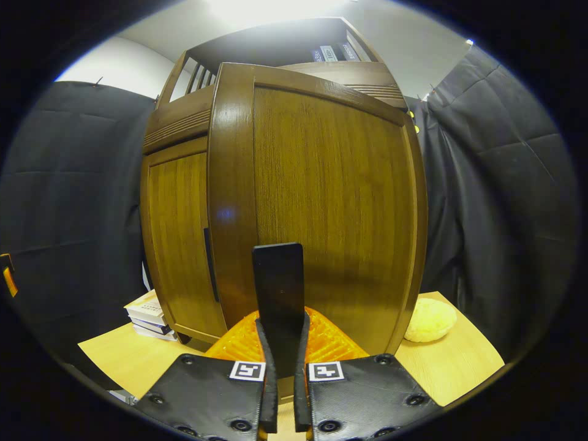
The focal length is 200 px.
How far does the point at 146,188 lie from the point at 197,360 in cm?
41.3

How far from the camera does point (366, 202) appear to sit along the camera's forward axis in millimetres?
215

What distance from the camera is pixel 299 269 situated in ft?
0.391

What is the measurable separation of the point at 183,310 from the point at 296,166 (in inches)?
16.74

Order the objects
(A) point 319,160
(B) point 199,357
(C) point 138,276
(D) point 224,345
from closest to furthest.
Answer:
1. (B) point 199,357
2. (D) point 224,345
3. (A) point 319,160
4. (C) point 138,276

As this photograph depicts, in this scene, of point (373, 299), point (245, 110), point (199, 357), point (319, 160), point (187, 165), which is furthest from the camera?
point (187, 165)

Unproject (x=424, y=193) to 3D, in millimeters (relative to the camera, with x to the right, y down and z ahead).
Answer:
(193, -47, 244)

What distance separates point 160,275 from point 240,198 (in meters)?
0.359

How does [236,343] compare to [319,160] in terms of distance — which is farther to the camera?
[319,160]

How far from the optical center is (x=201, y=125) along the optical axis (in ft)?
0.978

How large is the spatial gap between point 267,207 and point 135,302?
654 millimetres

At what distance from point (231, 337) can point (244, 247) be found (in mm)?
78

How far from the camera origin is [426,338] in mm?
365

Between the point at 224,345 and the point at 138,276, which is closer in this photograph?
the point at 224,345

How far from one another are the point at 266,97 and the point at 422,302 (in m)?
0.682

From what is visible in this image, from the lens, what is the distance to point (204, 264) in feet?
1.047

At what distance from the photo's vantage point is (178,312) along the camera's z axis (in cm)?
36.2

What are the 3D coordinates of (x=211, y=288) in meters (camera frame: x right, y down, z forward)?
(-0.152, 0.142, 0.323)

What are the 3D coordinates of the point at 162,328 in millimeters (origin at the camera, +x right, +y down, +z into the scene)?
(-388, 361, 401)

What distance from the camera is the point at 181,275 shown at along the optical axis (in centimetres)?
33.5

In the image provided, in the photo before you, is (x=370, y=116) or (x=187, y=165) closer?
(x=370, y=116)

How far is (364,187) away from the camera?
212 mm

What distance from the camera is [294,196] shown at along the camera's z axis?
185 mm
